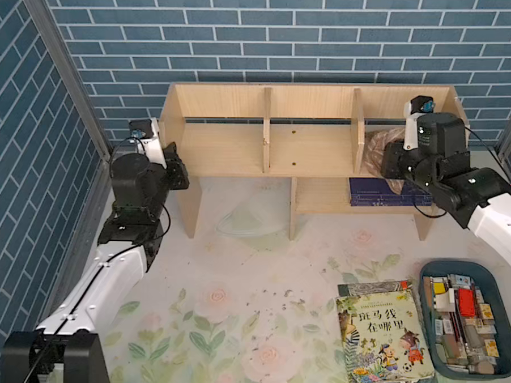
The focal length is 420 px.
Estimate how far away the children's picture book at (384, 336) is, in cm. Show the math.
Endpoints: (343, 342), (426, 329)
Actual size ~ 17.7 cm
Size in pixels = sqrt((426 - 343)**2 + (342 - 329)**2) = 84 px
Distance = focal length * actual size / size in pixels = 420 * 17.7 / 84 = 88.5 cm
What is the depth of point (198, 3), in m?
0.934
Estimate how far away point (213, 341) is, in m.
0.879
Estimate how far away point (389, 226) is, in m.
1.069
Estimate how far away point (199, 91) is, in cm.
85.8
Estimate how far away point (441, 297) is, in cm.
89.9
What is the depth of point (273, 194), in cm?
113.7
